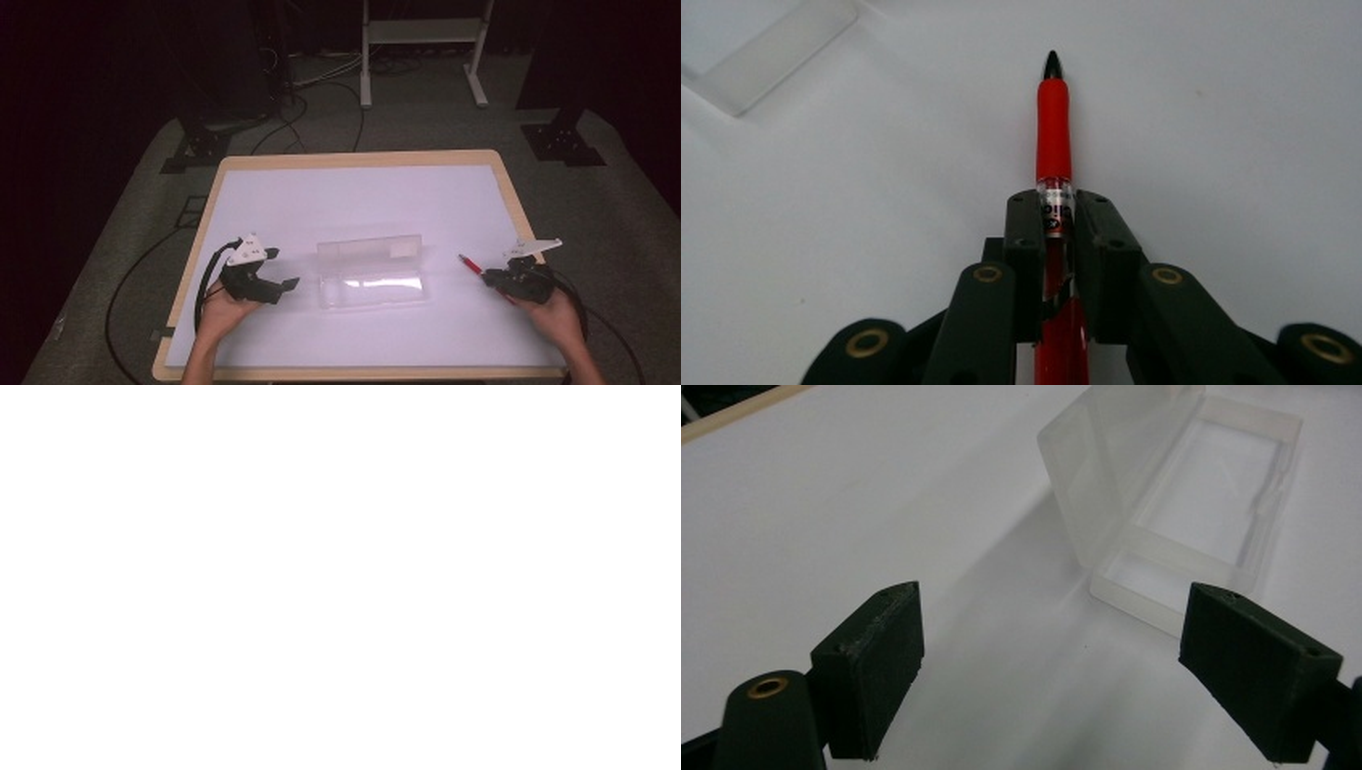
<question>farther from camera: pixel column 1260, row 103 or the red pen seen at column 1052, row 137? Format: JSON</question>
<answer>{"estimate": "pixel column 1260, row 103"}</answer>
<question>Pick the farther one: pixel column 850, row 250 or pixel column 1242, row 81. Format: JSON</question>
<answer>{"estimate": "pixel column 1242, row 81"}</answer>
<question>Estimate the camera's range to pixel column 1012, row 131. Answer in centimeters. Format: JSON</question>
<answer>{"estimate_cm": 13.0}</answer>
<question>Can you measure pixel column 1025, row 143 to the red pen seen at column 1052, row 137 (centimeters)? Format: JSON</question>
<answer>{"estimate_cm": 3.0}</answer>
